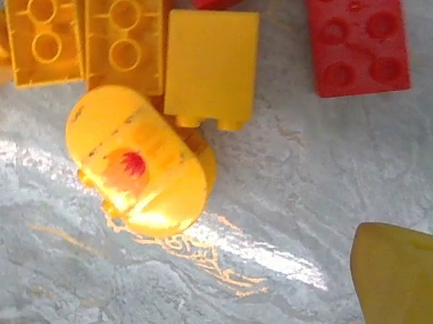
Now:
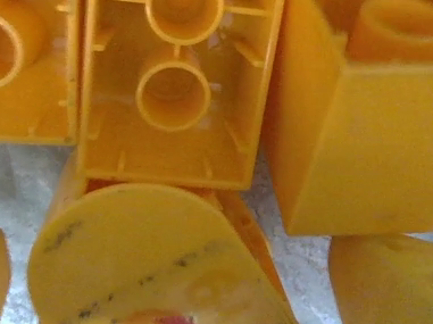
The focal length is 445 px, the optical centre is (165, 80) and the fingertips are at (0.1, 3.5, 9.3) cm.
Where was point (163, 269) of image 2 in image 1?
[121, 126]
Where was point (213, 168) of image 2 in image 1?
[145, 86]
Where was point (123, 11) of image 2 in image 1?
[104, 24]
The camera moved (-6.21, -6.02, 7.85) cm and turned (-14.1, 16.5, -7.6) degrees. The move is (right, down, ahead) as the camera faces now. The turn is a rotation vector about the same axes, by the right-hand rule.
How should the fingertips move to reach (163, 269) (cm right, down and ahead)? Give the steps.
Match in image 1: (121, 126)
Lens distortion: small
Corrected for the turn = (121, 126) rotated by (14.1, -16.5, 7.6) degrees = (-16, -1)
Parallax in y = -1 - 269 = -270 px
Pixels from centre = -1 - 80 = -81 px
Depth = (focal length * move down - pixels from centre * move ahead) / parallax = (445 * (-6.02) - (-81) * 7.85) / (-270) = (-2678.9 - (-635.85)) / (-270) = -2043.05 / (-270) = 7.6 cm
Right of the camera = (x - centre x) * depth / focal length = (163 - 165) * 7.6 / 445 = 0.0 cm
Down from the camera = (y - centre y) * depth / focal length = (269 - 80) * 7.6 / 445 = 3.2 cm
From the fingertips = (right, down, depth) - fingertips = (0.0, 3.2, 7.6) - (0.1, 3.5, 9.3) = (-0.1, -0.3, -1.7) cm
If I closed now, would that point be between the fingertips? maybe
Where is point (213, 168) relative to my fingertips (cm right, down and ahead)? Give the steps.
Match in image 1: (145, 86)
Lens distortion: small
Corrected for the turn = (145, 86) rotated by (14.1, -16.5, 7.6) degrees = (15, -41)
Parallax in y = -41 - 168 = -209 px
Pixels from centre = -41 - 80 = -121 px
Depth = (focal length * move down - pixels from centre * move ahead) / parallax = (445 * (-6.02) - (-121) * 7.85) / (-209) = (-2678.9 - (-949.85)) / (-209) = -1729.05 / (-209) = 8.3 cm
Right of the camera = (x - centre x) * depth / focal length = (213 - 165) * 8.3 / 445 = 0.9 cm
Down from the camera = (y - centre y) * depth / focal length = (168 - 80) * 8.3 / 445 = 1.6 cm
From the fingertips = (right, down, depth) - fingertips = (0.9, 1.6, 8.3) - (0.1, 3.5, 9.3) = (0.8, -1.9, -1.0) cm
If I closed now, would that point be between the fingertips? no
